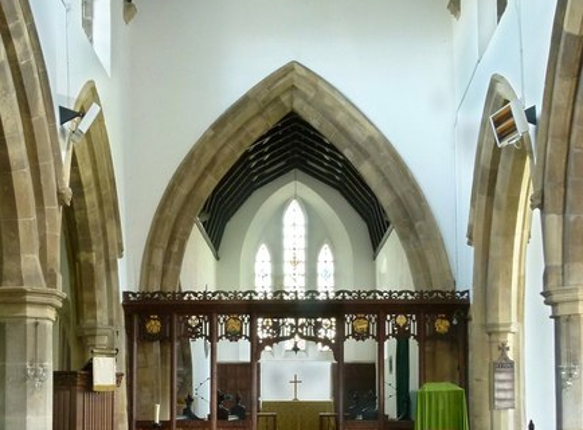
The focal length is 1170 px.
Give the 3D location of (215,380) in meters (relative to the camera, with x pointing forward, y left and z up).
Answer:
(13.34, 0.87, -1.90)

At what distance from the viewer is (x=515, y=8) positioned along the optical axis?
1040 cm

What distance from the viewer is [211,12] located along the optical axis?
47.4ft

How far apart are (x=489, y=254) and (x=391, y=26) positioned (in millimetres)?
3427

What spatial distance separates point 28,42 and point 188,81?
519 cm

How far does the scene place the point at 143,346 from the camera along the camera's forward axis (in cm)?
1354

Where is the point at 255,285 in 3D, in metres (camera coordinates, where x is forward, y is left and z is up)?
(25.36, 0.77, -1.53)

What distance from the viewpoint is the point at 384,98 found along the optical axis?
46.6 ft

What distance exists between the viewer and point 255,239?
83.2 feet

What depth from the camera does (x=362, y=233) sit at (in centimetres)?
2492

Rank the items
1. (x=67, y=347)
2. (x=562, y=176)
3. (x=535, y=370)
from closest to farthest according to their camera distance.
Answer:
(x=562, y=176), (x=535, y=370), (x=67, y=347)

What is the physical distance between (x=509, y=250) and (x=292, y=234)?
1323 cm

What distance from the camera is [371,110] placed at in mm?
14154

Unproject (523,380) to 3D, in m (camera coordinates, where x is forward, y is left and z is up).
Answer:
(13.05, -2.59, -1.86)

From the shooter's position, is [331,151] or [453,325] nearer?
[453,325]

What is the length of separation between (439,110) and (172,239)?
3.58 m

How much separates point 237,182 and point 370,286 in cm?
445

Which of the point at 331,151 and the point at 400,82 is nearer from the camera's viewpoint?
the point at 400,82

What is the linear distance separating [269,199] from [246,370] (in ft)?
14.7

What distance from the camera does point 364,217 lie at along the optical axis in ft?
79.6

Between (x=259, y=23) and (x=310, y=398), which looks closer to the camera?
(x=259, y=23)

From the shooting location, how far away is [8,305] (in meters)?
9.39

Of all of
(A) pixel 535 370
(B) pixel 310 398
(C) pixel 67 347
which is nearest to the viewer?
(A) pixel 535 370
